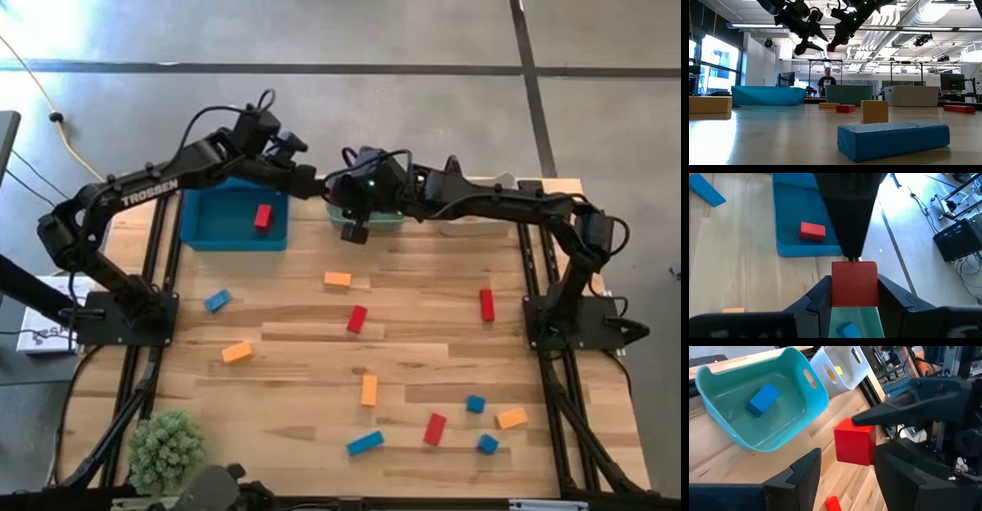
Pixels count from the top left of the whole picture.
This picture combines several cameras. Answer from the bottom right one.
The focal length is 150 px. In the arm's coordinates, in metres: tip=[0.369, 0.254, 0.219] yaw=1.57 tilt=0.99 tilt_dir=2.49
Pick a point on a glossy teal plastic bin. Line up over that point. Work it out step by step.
Glossy teal plastic bin: at (757, 428)
Where the gripper would land: (757, 475)
Gap right in the image: about -0.017 m
Gap up in the image: about 0.086 m
Image right, in the arm's axes = (cos(yaw), sin(yaw)) = (cos(1.57), sin(1.57)) = (0.001, 1.000)
Image up, in the arm's axes = (-sin(yaw), cos(yaw)) = (-1.000, 0.001)
Move = gap right * image right + gap up * image up = -0.017 * (0.001, 1.000) + 0.086 * (-1.000, 0.001) = (-0.086, -0.017) m
New position = tip + move = (0.369, 0.254) + (-0.086, -0.017) = (0.283, 0.237) m
Distance to move = sqrt((-0.086)^2 + (-0.017)^2) = 0.088 m
Lined up already (within 0.02 m)? 0.088 >= 0.02, so no
